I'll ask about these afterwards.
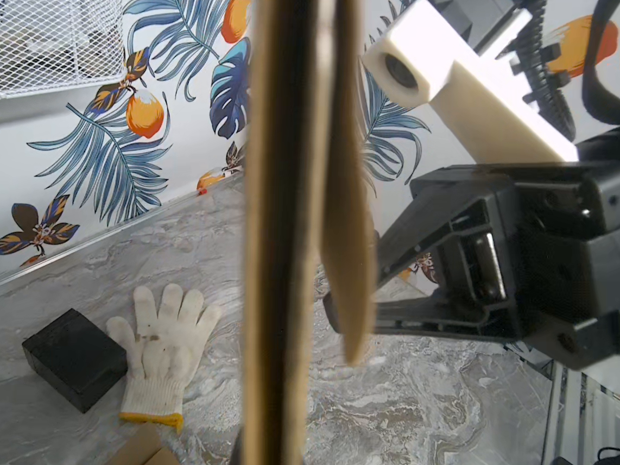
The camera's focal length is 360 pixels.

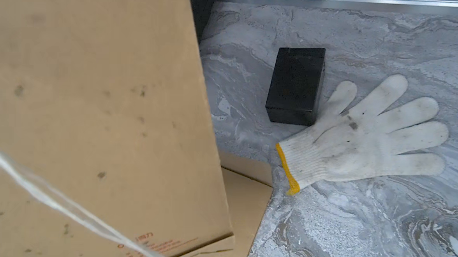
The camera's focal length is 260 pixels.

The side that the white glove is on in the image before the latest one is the left.
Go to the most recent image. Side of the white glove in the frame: right.
